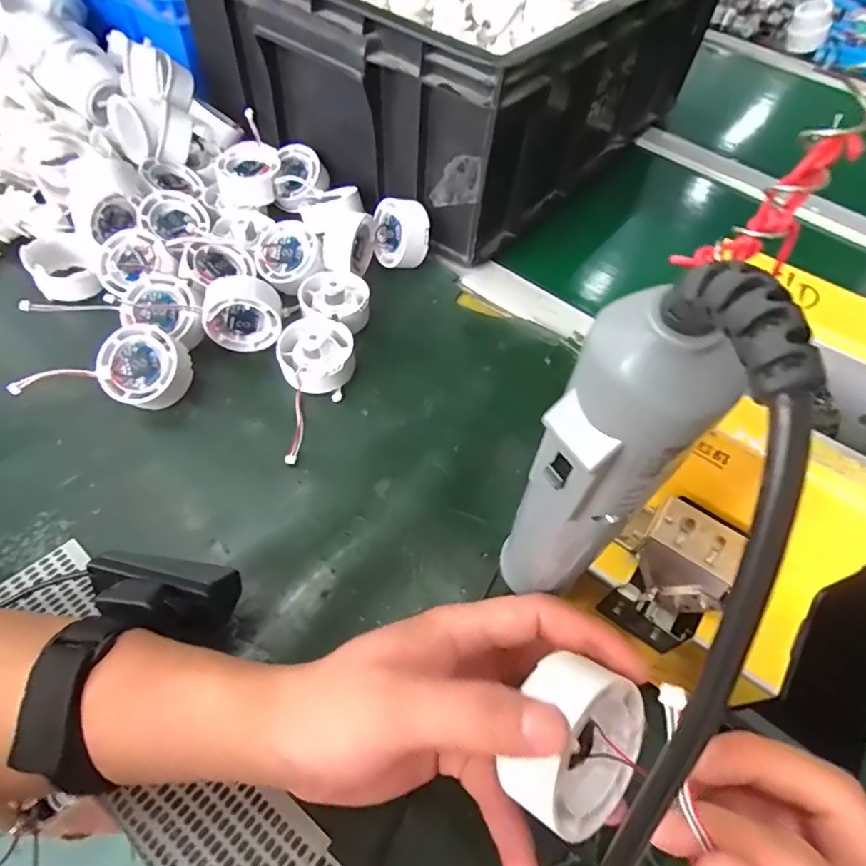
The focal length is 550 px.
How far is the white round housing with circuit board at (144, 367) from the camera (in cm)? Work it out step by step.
Edges: (95, 368), (193, 368)
Actual size ≈ 6.8 cm
Size in pixels = 193 - 95 = 98 px
Distance from the camera = focal length · actual size / size in pixels = 550 · 6.8 / 98 = 38.2 cm
